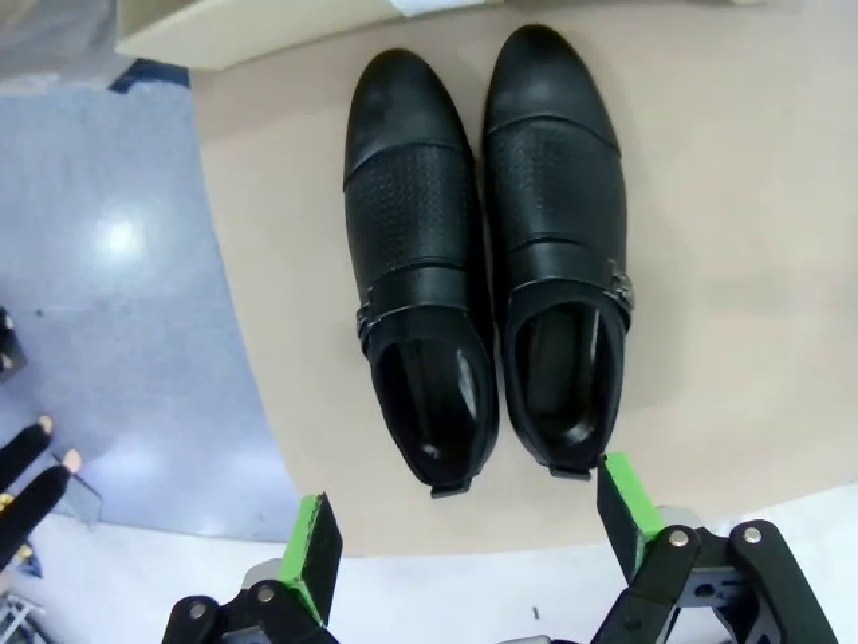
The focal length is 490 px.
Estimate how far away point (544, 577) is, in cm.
160.4
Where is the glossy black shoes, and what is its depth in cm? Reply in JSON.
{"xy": [418, 269], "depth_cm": 25.5}
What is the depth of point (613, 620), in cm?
7.4
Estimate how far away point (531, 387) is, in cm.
27.0
